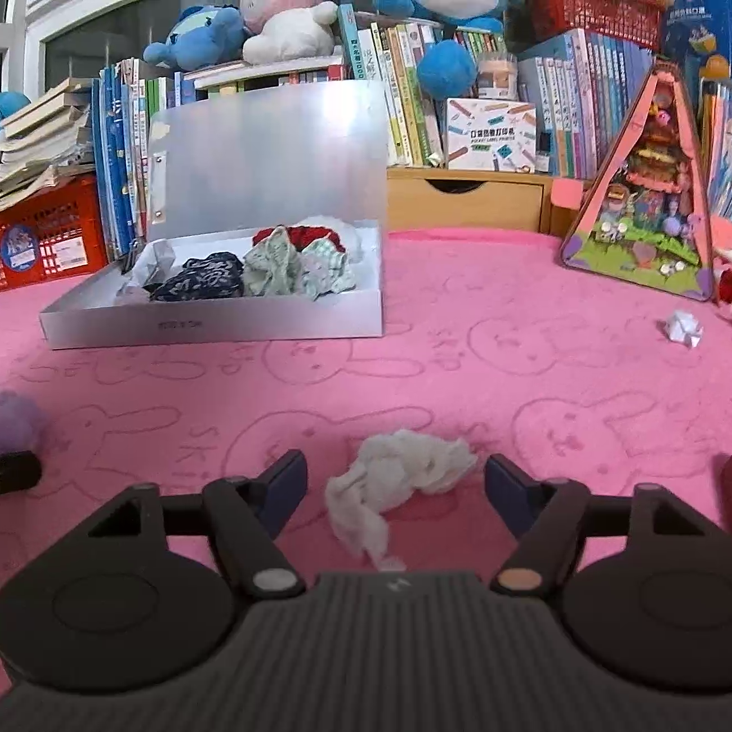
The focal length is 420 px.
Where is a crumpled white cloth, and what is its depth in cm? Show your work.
Position in the image: (398, 479)
Edge pixels: (349, 546), (430, 434)
Size in pixels = sqrt((430 - 349)**2 + (546 - 434)**2) = 138 px
True size ~ 5.4 cm
Distance from the camera = focal length * true size / size in pixels = 420 * 5.4 / 138 = 16.4 cm
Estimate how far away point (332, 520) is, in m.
0.151
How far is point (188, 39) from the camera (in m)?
0.407
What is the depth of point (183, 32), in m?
0.414
